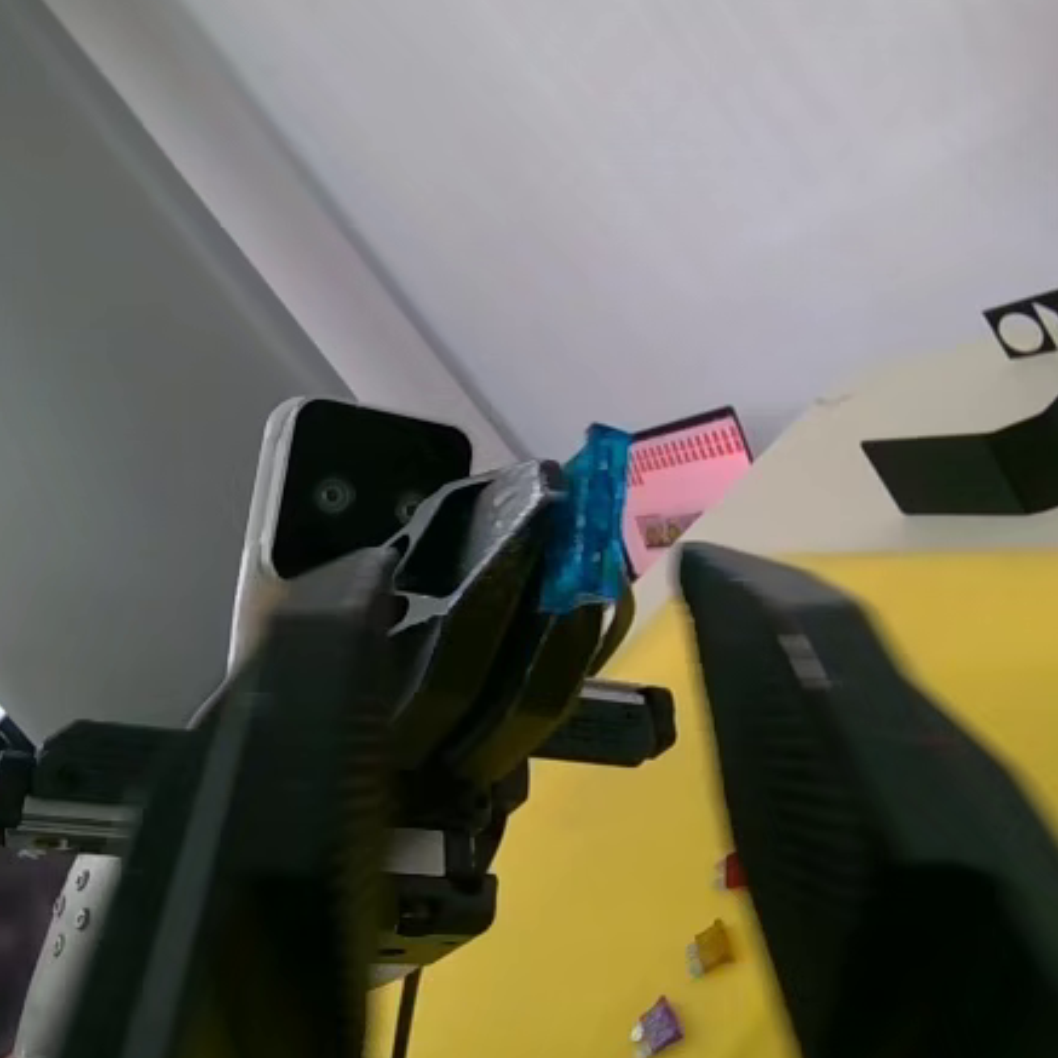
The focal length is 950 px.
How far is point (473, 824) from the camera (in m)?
0.136
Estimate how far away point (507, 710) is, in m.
0.114
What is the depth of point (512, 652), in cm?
11.0
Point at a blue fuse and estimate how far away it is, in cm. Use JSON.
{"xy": [584, 565], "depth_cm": 9.8}
